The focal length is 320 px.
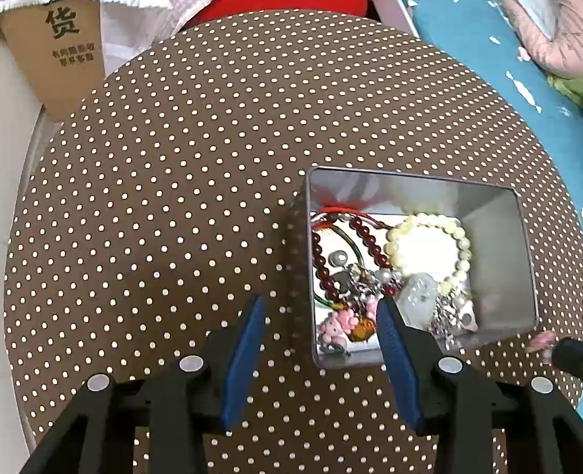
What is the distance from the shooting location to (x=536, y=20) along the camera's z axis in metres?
0.722

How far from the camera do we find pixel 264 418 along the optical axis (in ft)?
0.518

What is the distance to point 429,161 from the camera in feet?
0.730

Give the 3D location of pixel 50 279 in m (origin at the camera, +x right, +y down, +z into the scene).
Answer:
(-0.151, 0.028, 0.157)

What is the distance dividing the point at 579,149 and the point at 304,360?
112.3cm

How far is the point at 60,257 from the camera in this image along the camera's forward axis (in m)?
0.163

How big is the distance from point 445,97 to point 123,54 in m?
0.790

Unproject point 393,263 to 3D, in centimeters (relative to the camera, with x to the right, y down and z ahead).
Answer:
(6.3, 1.7, 19.3)

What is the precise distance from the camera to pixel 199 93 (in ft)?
0.680

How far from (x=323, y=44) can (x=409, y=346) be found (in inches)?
10.00

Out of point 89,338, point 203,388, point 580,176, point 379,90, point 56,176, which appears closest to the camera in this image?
point 203,388

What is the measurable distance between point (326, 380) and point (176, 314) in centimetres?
9.1

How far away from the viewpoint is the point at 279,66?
22.7cm

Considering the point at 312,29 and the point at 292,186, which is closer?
the point at 292,186

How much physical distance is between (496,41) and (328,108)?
1022 mm

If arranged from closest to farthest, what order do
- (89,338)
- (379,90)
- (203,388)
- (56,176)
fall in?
1. (203,388)
2. (89,338)
3. (56,176)
4. (379,90)

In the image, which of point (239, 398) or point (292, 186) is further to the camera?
point (292, 186)

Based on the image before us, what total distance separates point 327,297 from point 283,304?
25 mm

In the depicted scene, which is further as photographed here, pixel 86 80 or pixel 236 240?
pixel 86 80

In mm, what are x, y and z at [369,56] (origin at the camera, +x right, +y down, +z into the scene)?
(66, -159, 245)

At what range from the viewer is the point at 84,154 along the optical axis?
0.182 m

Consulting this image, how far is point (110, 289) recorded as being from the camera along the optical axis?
0.164m

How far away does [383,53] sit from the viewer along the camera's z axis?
0.821 ft
